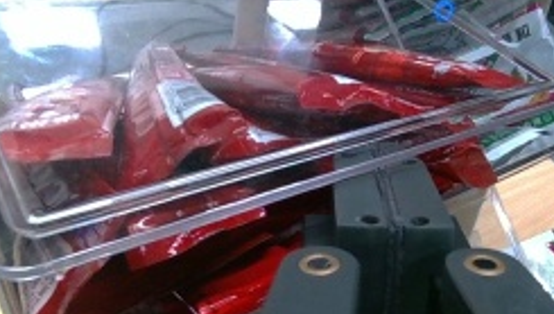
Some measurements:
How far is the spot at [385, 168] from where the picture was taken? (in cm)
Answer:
about 11.0 cm
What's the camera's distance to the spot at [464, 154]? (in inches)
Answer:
about 5.5 in
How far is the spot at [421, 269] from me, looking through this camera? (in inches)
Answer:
about 3.3 in
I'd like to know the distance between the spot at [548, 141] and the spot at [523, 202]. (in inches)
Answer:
about 12.4 in
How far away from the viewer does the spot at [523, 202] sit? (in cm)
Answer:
about 47.6 cm
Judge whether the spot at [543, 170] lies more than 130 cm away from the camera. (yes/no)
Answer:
no
